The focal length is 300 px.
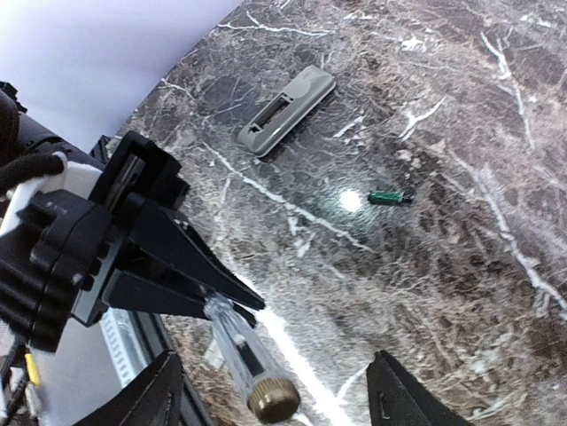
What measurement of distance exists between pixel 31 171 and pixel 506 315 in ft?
0.967

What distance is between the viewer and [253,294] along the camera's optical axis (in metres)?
0.153

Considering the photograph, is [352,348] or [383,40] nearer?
[352,348]

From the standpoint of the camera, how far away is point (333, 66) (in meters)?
0.352

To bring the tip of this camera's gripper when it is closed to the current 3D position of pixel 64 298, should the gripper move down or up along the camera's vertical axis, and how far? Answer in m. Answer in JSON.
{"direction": "up", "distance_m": 0.034}

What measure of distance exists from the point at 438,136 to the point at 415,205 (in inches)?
2.99

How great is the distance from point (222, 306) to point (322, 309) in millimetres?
153

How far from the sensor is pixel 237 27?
1.617 feet

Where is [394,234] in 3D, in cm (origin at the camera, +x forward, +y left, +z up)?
(25.5, -10.6, -1.8)

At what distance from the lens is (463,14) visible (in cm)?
28.3

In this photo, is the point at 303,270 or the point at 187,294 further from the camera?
the point at 303,270

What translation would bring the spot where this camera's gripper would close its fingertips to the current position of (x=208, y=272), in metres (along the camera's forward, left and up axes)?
(0.044, 0.031, 0.024)

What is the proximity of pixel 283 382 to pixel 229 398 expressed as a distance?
0.256m

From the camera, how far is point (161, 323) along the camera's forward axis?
346mm

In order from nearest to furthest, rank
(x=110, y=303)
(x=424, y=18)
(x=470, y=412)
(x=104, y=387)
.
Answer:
1. (x=110, y=303)
2. (x=470, y=412)
3. (x=424, y=18)
4. (x=104, y=387)

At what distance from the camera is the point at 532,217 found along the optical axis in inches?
7.73

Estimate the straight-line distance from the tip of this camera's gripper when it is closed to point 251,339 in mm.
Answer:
13

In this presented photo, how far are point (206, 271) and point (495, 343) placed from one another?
0.227 m

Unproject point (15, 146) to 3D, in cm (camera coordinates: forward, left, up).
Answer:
(12.1, 14.2, 3.6)

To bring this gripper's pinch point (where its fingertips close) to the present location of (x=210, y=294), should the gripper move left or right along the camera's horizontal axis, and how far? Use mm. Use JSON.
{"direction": "left", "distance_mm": 32}

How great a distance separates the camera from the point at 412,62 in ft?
0.981

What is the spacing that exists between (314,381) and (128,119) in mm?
591

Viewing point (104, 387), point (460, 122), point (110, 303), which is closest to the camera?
point (110, 303)

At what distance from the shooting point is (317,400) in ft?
0.774

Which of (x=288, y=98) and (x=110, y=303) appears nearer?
(x=110, y=303)

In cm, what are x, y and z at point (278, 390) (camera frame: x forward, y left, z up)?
(6.8, -0.1, -4.4)

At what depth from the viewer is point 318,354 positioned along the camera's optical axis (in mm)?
251
